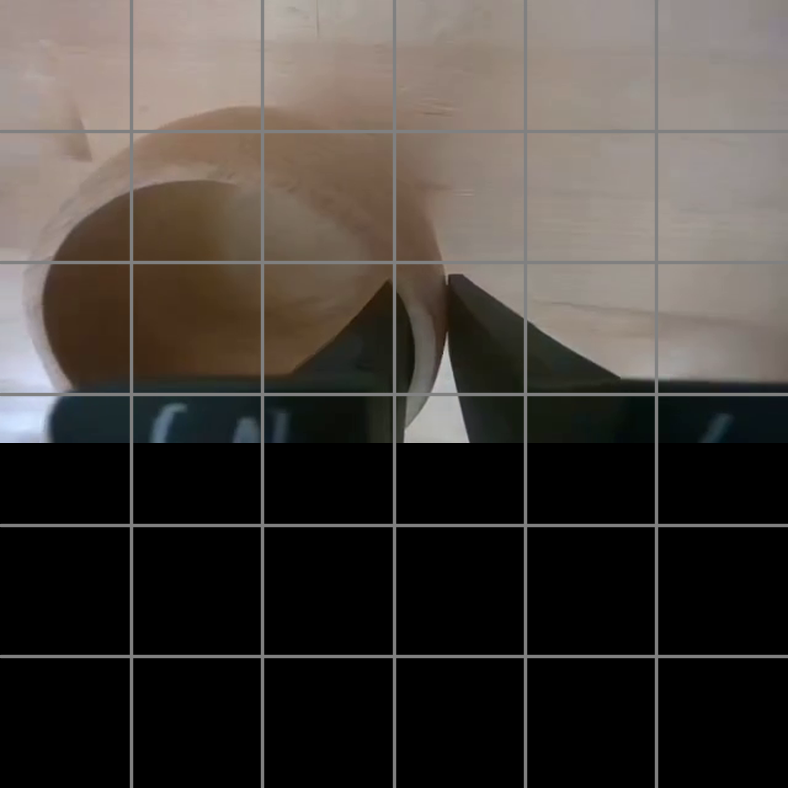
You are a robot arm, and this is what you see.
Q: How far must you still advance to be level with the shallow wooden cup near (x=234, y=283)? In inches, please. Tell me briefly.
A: 0.7in more.
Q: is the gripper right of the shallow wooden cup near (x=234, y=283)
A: yes
